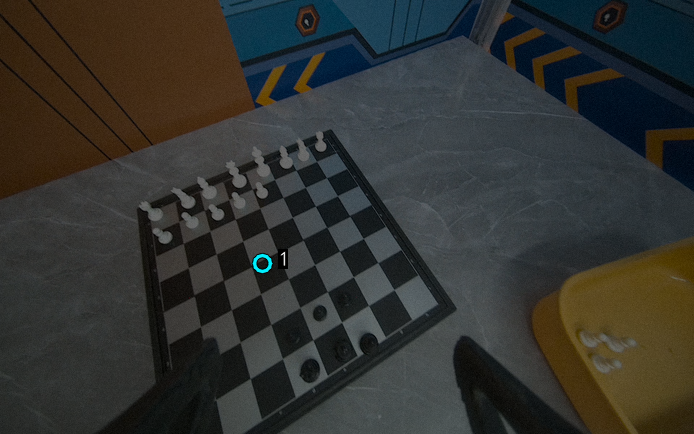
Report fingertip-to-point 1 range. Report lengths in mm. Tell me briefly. roughly 235 mm
